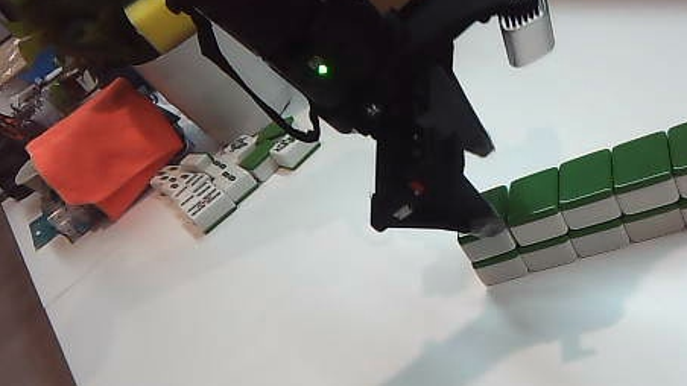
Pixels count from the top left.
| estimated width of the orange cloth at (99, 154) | 15.8 cm |
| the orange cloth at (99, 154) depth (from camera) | 85.9 cm |
